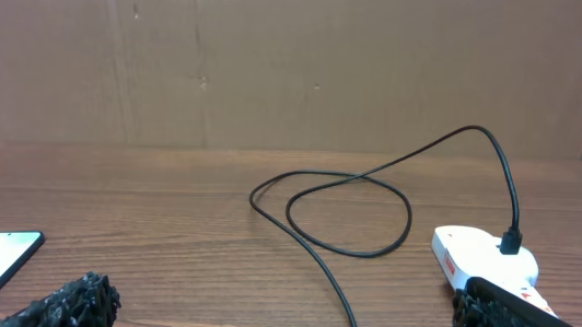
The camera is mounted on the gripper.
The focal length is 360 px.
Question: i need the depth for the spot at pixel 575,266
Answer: 37.1cm

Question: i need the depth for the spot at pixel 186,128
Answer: 63.2cm

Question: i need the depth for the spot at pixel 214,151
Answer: 62.5cm

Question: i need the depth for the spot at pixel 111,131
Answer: 64.0cm

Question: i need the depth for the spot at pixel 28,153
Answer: 61.2cm

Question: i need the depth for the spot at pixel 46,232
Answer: 41.2cm

